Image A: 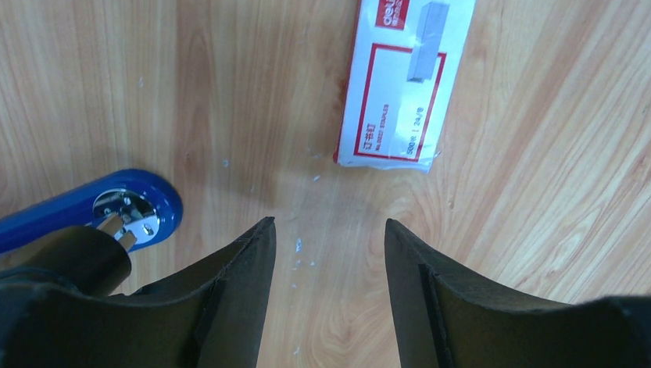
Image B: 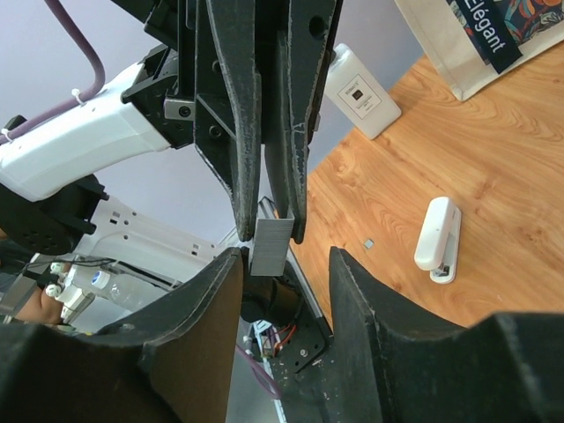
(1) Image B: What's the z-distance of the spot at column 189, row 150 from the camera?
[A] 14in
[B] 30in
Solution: [B]
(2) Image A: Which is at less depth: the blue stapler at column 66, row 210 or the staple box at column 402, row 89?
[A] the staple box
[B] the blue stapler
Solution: [A]
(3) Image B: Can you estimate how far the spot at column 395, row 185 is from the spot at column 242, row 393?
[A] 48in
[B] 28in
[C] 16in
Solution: [C]
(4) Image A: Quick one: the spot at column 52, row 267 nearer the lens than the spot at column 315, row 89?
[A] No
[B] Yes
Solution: [B]
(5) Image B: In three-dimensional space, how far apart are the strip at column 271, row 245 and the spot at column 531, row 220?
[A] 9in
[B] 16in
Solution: [B]
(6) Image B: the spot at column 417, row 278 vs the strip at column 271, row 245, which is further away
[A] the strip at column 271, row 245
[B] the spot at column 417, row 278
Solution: [B]
